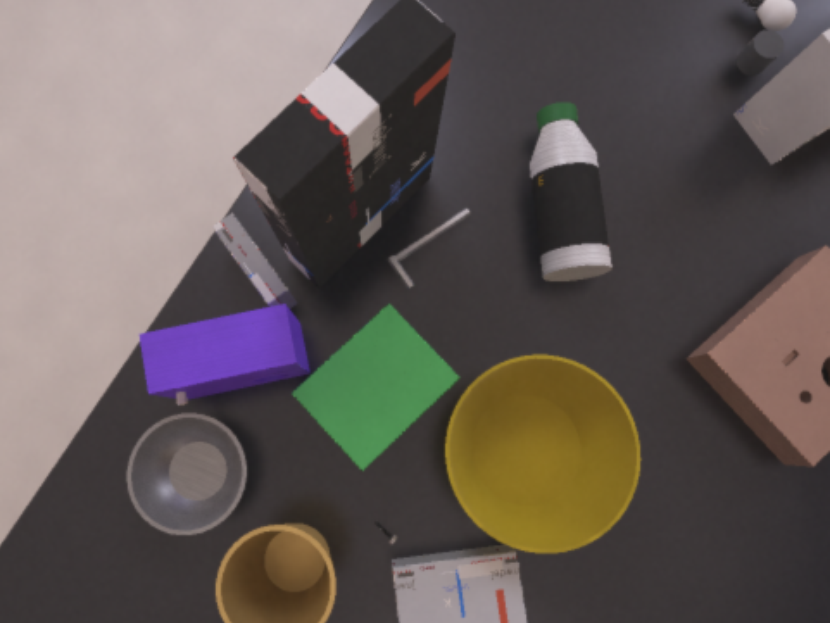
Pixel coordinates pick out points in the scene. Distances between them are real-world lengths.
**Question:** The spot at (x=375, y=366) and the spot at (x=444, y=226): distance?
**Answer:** 4.9 inches

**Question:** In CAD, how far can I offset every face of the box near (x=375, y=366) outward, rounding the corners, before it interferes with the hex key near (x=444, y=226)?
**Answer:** 0.8 inches

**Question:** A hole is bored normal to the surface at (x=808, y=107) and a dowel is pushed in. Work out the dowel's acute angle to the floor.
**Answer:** 0 deg

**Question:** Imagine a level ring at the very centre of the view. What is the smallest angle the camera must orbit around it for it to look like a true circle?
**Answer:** 11 deg

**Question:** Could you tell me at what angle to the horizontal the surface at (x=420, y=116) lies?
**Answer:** 90 deg

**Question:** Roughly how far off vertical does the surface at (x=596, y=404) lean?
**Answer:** 23 deg

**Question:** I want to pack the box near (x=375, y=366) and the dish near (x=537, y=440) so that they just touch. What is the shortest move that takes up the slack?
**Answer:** 0.5 inches

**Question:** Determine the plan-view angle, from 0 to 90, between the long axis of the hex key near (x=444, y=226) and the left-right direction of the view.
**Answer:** 35 deg

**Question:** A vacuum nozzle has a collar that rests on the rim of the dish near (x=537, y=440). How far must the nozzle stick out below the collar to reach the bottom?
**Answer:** 2.0 inches

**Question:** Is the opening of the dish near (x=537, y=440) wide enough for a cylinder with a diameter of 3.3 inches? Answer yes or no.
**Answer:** yes

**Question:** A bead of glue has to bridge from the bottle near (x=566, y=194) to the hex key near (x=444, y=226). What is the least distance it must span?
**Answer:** 1.9 inches

